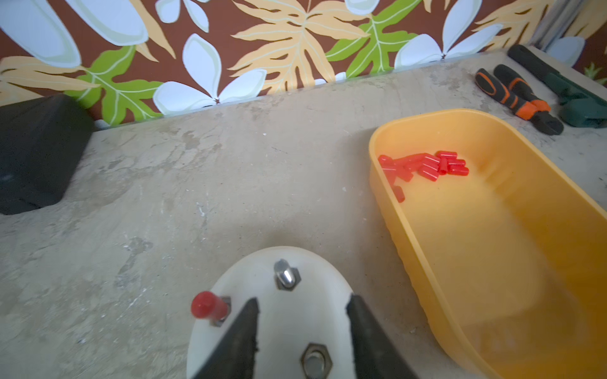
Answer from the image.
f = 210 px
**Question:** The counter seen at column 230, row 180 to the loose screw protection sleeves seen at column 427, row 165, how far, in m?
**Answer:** 0.272 metres.

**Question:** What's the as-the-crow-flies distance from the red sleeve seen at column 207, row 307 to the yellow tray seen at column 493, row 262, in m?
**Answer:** 0.272 metres.

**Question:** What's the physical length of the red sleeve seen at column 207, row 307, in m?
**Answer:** 0.020 metres.

